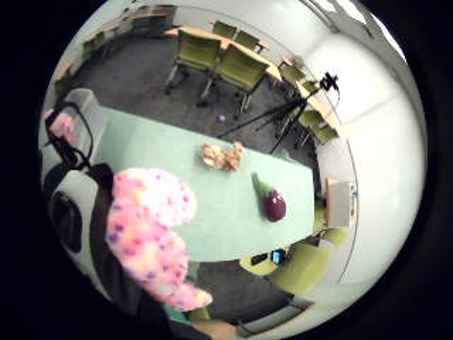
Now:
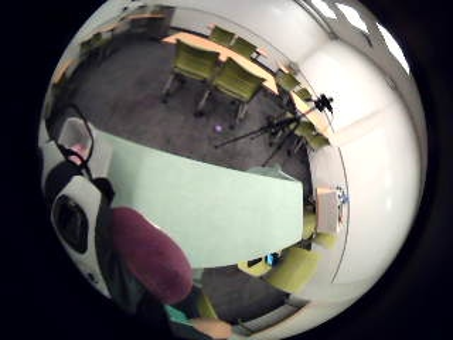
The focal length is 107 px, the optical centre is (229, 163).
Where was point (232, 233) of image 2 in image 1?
[236, 218]
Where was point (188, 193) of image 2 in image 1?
[184, 167]
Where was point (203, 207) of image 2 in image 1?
[200, 184]
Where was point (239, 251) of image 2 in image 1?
[244, 242]
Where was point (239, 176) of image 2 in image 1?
[245, 154]
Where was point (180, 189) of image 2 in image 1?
[175, 161]
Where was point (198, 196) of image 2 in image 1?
[196, 171]
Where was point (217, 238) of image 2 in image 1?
[216, 224]
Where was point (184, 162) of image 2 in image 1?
[182, 133]
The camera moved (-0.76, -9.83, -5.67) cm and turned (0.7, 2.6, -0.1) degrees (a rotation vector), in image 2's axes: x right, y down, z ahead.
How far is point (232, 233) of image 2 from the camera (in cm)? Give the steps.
Match in image 1: (236, 218)
Lens distortion: too large to triangulate
Depth ≈ 40.4 cm
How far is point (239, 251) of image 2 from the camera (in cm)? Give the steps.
Match in image 1: (244, 242)
Lens distortion: too large to triangulate
Depth ≈ 38.9 cm
